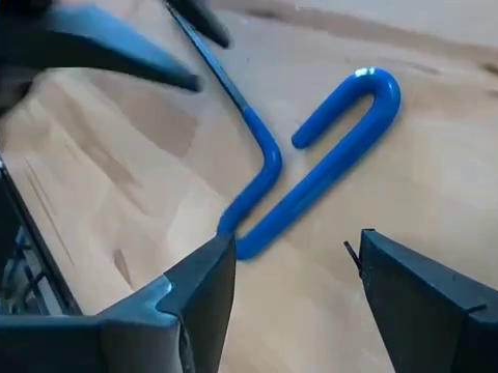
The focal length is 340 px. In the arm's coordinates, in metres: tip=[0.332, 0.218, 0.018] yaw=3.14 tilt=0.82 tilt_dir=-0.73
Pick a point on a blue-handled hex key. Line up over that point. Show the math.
Blue-handled hex key: pixel (263, 182)
Where the gripper would land: (341, 242)
Offset right in the picture ≈ -0.036 m
Offset up in the picture ≈ 0.027 m
Picture right, in the arm's axes = (cos(yaw), sin(yaw)) = (cos(3.14), sin(3.14)) = (-1.000, 0.002)
Picture up, in the arm's axes = (-sin(yaw), cos(yaw)) = (-0.002, -1.000)
Move = offset right * picture right + offset up * picture up = -0.036 * (-1.000, 0.002) + 0.027 * (-0.002, -1.000) = (0.036, -0.027) m
Goal = tip + move = (0.332, 0.218) + (0.036, -0.027) = (0.368, 0.191) m
Distance to move = sqrt(0.036^2 + (-0.027)^2) = 0.045 m
Lined up already (within 0.02 m)? 0.045 >= 0.02, so no
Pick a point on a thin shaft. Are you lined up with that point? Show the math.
Thin shaft: pixel (232, 91)
Where the gripper would land: (341, 242)
Offset right in the picture ≈ -0.059 m
Offset up in the picture ≈ 0.078 m
Picture right, in the arm's axes = (cos(yaw), sin(yaw)) = (cos(3.14), sin(3.14)) = (-1.000, 0.002)
Picture up, in the arm's axes = (-sin(yaw), cos(yaw)) = (-0.002, -1.000)
Move = offset right * picture right + offset up * picture up = -0.059 * (-1.000, 0.002) + 0.078 * (-0.002, -1.000) = (0.059, -0.078) m
Goal = tip + move = (0.332, 0.218) + (0.059, -0.078) = (0.391, 0.140) m
Distance to move = sqrt(0.059^2 + (-0.078)^2) = 0.098 m
Lined up (within 0.02 m)? 0.098 >= 0.02, so no
